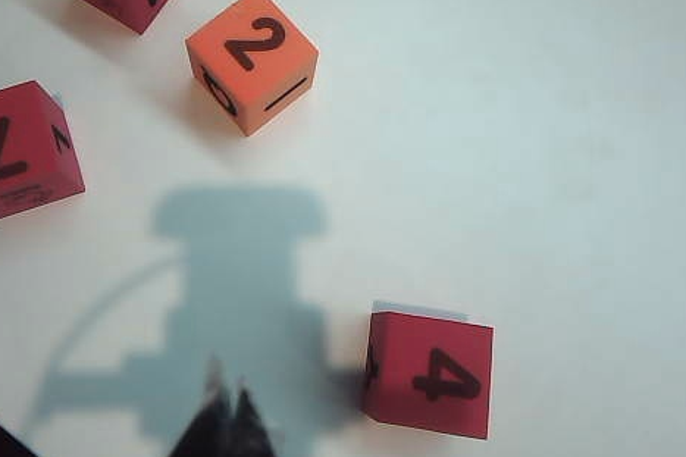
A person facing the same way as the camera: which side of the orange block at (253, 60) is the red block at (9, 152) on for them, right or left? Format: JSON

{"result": "left"}

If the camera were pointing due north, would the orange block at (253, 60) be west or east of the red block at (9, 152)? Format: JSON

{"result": "east"}

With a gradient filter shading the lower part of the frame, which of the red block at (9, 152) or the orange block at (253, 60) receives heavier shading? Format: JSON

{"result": "the red block"}

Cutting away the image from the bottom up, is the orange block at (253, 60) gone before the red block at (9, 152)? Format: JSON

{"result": "no"}

